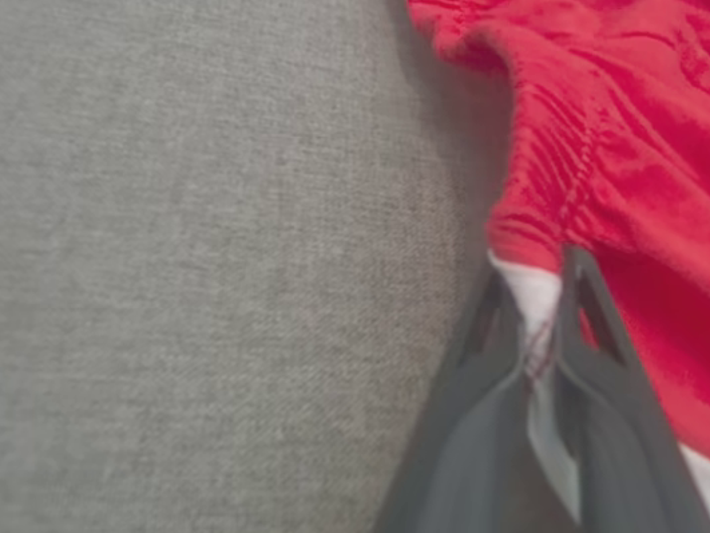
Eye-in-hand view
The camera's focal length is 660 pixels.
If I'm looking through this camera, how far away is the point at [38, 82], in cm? 14
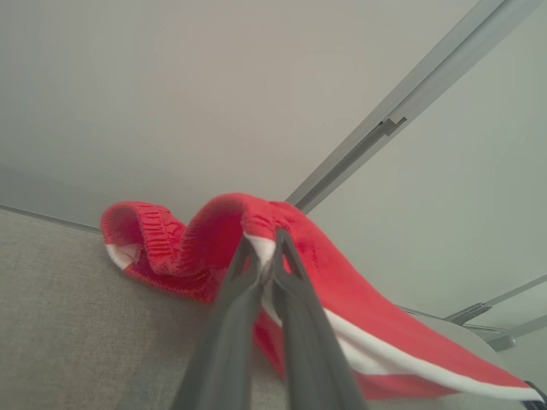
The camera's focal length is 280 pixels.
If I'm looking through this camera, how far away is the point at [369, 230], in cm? 62
